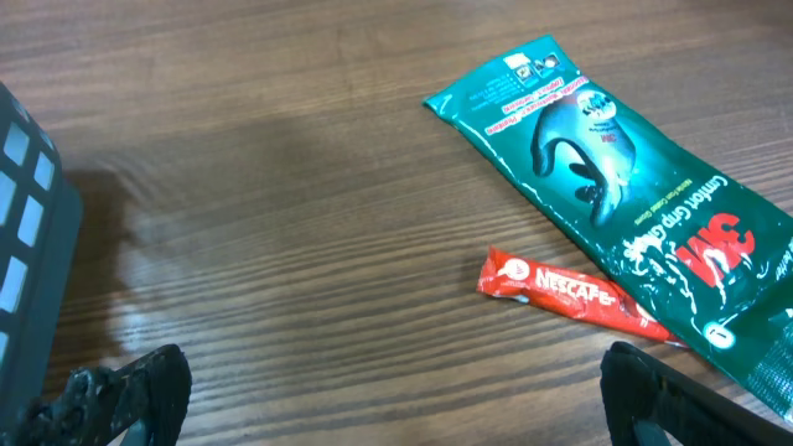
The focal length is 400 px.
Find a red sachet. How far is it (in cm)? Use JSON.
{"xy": [582, 296], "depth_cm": 24.5}
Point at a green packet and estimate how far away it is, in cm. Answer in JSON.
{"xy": [687, 237], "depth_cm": 26.2}
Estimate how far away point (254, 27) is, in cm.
37.5
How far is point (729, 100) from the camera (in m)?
0.342
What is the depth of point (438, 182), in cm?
29.3
